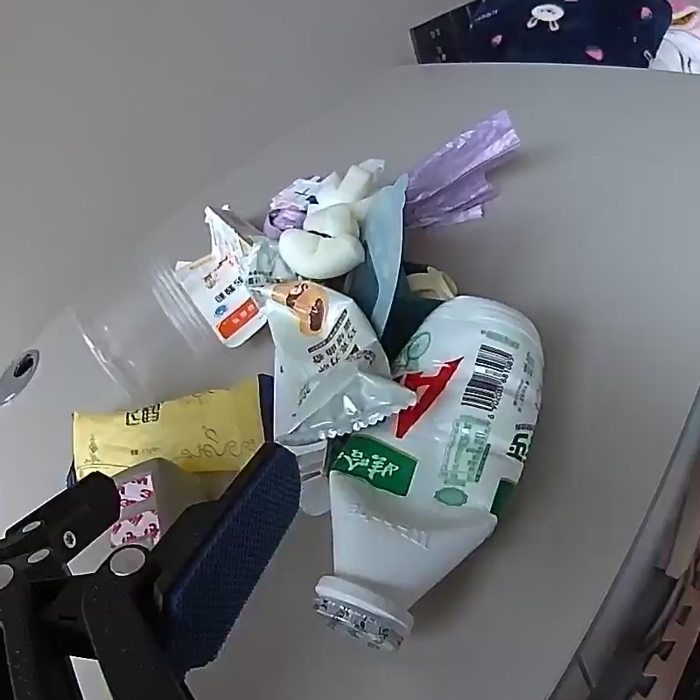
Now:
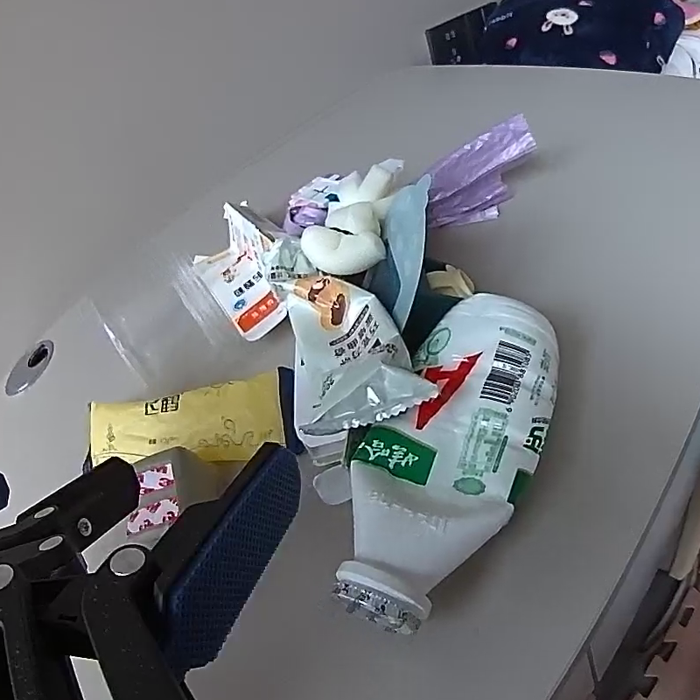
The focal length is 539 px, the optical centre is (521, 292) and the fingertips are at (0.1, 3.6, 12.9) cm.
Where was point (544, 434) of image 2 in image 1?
[528, 441]
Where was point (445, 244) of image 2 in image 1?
[429, 245]
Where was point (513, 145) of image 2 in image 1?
[496, 142]
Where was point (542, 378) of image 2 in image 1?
[525, 383]
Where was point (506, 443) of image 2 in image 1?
[489, 452]
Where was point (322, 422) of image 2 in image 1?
[298, 432]
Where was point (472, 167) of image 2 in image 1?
[455, 166]
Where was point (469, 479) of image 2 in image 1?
[451, 489]
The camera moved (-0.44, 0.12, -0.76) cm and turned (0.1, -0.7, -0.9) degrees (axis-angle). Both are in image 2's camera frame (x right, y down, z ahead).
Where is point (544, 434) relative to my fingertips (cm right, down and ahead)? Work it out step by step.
In image 1: (528, 441)
Lens distortion: small
Without the rotation = (528, 441) rotated by (-0.1, 0.7, 0.9) degrees = (532, 442)
Disparity in x = 532 - 544 = -12 px
Pixels from centre = 532 - 521 = 11 px
Depth = (focal length × move right - pixels from centre × move ahead) / disparity = (539 × (-0.44) - 11 × (-0.76)) / (-12) = (-237.16 - (-8.36)) / (-12) = -228.8 / (-12) = 19.1 cm
Right of the camera = (x - centre x) × depth / focal length = (544 - 521) × 19.1 / 539 = 0.8 cm
Down from the camera = (y - centre y) × depth / focal length = (434 - 292) × 19.1 / 539 = 5.0 cm
Offset = (right, down, depth) - fingertips = (0.8, 5.0, 19.1) - (0.1, 3.6, 12.9) = (0.7, 1.4, 6.2) cm
Between the fingers? no
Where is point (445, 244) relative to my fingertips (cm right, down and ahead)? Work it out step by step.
In image 1: (429, 245)
Lens distortion: small
Without the rotation = (429, 245) rotated by (-0.1, 0.7, 0.9) degrees = (437, 245)
Disparity in x = 437 - 445 = -8 px, too small to triangulate
Depth by eye ≈ 33.2 cm
Right of the camera = (x - centre x) × depth / focal length = (445 - 521) × 33.2 / 539 = -4.7 cm
Down from the camera = (y - centre y) × depth / focal length = (244 - 292) × 33.2 / 539 = -3.0 cm
Offset = (right, down, depth) - fingertips = (-4.7, -3.0, 33.2) - (0.1, 3.6, 12.9) = (-4.8, -6.6, 20.3) cm
Between the fingers? no
